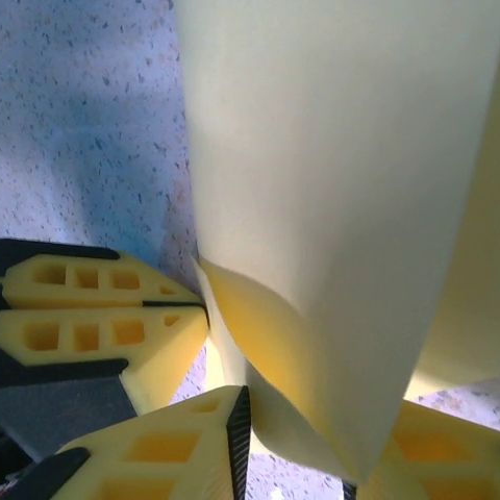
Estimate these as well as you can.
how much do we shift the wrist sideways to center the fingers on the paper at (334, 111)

Right by 0.008 m.

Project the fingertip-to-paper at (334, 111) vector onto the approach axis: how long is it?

~0.013 m.

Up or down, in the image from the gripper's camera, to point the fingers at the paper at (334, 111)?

Up.

